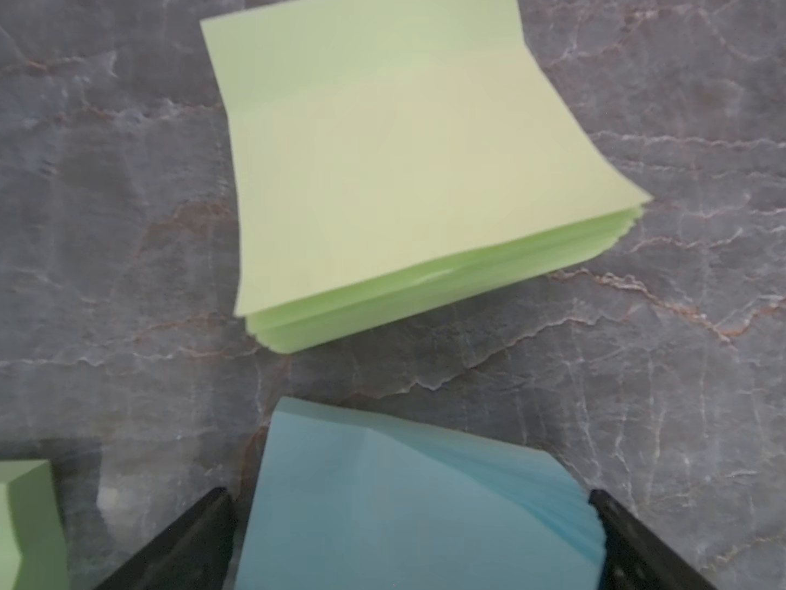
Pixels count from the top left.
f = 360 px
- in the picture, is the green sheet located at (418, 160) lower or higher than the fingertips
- Higher
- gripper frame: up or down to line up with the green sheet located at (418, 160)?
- Up
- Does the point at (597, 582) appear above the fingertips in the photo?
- No
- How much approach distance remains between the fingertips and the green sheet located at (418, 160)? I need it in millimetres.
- Approx. 19 mm
